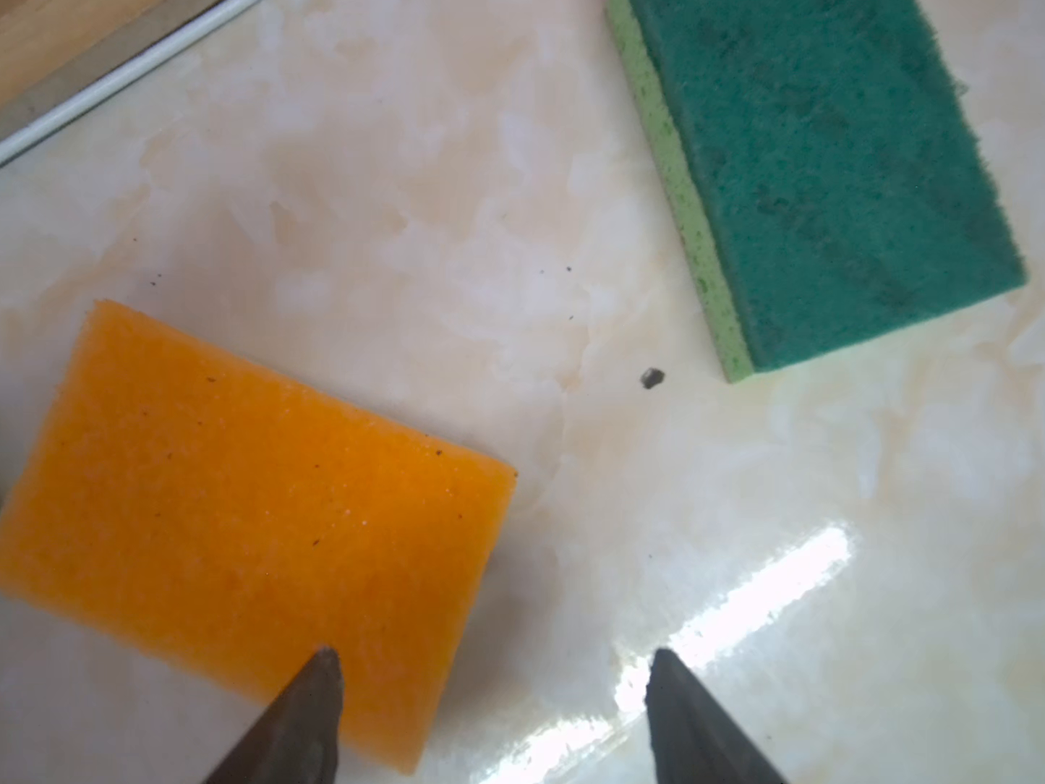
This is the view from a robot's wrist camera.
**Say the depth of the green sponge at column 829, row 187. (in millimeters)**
122 millimeters

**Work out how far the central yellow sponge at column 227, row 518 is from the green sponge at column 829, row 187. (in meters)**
0.170 meters

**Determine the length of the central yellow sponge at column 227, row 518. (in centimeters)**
11.5 centimeters

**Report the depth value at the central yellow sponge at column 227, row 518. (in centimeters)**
12.2 centimeters

